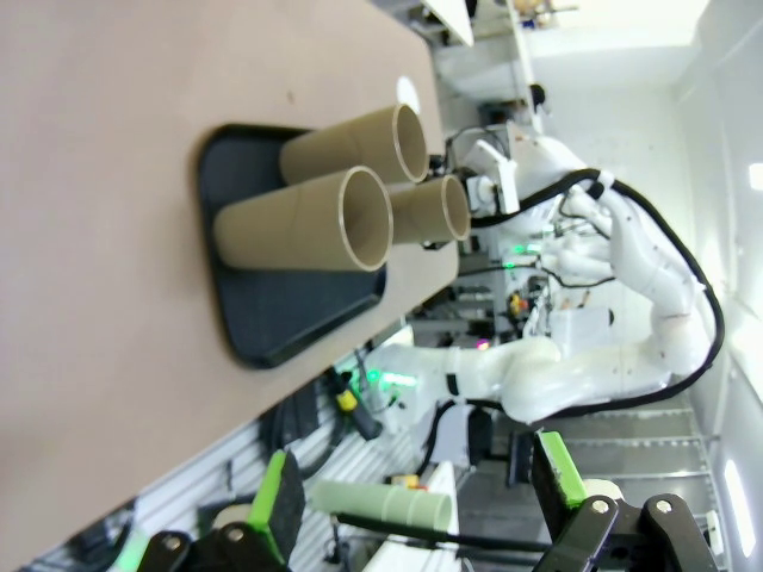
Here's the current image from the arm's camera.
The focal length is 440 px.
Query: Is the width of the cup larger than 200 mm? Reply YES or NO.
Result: NO
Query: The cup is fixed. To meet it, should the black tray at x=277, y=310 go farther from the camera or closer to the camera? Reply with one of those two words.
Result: closer
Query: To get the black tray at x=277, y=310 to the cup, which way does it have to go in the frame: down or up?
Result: up
